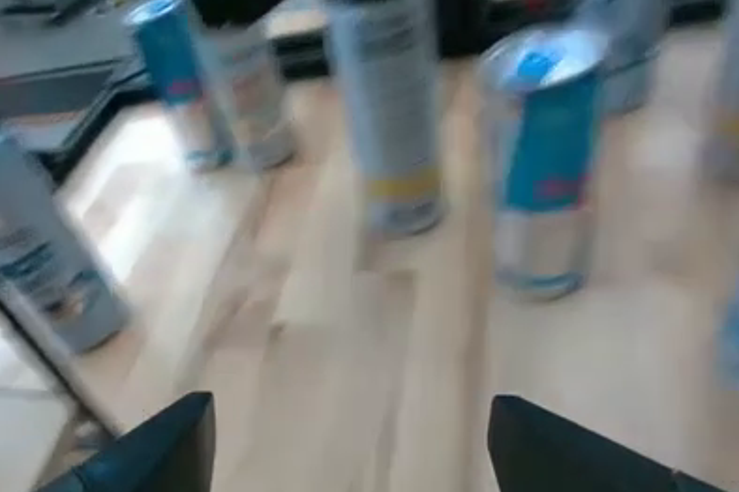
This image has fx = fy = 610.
If the blue-topped can at (541, 66)'s image x-coordinate (increasing rightward) were mistakenly reported using the pale can at (381, 34)'s, would the value be too large or too small?

too small

Suppose I flip the picture like a mirror. Where does the pale can at (381, 34) land relative to the blue-topped can at (541, 66): right or left?

right

